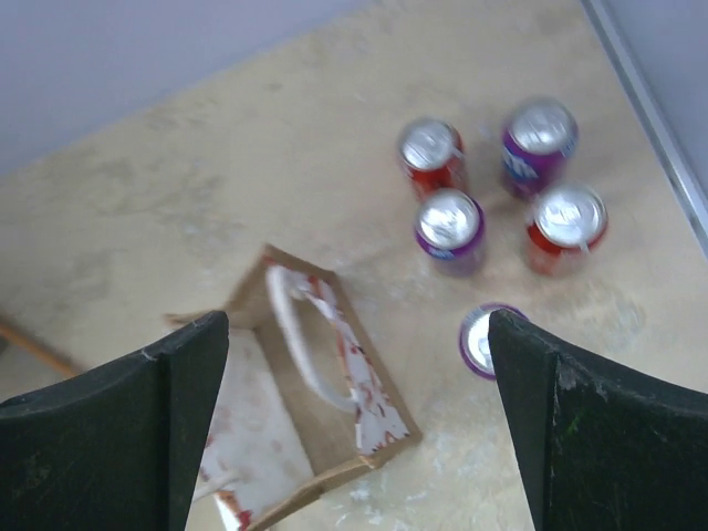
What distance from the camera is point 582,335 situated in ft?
1.444

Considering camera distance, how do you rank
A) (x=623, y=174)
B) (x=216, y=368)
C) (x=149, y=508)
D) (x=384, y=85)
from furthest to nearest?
(x=384, y=85) > (x=623, y=174) > (x=216, y=368) > (x=149, y=508)

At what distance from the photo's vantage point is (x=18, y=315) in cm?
67.9

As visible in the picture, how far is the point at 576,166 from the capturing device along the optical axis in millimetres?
477

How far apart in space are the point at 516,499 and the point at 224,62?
693mm

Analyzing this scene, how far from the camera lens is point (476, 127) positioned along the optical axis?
1.710 feet

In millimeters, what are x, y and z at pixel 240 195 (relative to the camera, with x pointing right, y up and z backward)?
(-167, 105, -602)

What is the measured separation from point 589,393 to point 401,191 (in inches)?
18.29

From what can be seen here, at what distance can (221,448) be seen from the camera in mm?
403

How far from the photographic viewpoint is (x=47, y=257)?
687 mm

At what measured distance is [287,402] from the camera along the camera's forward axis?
0.517m

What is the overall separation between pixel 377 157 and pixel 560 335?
29.9 centimetres

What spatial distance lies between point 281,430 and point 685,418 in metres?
0.475

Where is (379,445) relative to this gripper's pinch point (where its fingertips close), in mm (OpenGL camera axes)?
(17, -127, -207)

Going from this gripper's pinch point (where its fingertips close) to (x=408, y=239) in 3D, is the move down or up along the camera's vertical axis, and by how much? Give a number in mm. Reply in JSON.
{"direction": "up", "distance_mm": 54}

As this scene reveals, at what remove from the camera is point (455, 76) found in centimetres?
54.4

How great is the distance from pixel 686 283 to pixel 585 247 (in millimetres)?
152

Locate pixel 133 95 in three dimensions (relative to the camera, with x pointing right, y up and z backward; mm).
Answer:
(-360, 277, -678)

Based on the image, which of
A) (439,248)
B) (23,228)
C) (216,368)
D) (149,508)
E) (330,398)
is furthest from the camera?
(23,228)

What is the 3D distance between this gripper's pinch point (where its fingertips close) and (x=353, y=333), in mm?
326

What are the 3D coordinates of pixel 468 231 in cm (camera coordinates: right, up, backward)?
(9.4, 3.5, -38.2)

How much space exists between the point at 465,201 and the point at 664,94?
30.0 centimetres

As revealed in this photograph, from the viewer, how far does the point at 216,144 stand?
634mm

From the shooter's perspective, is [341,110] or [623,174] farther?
[341,110]

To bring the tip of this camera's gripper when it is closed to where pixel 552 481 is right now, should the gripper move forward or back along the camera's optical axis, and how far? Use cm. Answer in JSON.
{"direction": "back", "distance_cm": 5.0}

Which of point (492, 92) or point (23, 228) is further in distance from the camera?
point (23, 228)

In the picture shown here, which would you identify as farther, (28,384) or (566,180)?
(28,384)
